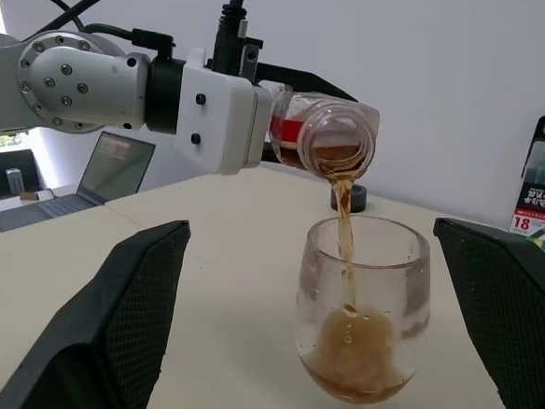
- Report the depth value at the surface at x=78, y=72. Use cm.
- 20.5 centimetres
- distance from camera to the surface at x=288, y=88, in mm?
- 207 millimetres
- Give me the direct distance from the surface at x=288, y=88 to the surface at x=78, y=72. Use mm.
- 119 millimetres
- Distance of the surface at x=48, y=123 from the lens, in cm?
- 22.4 centimetres
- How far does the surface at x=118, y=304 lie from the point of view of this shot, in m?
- 0.062 metres
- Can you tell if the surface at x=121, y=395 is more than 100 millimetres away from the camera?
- no
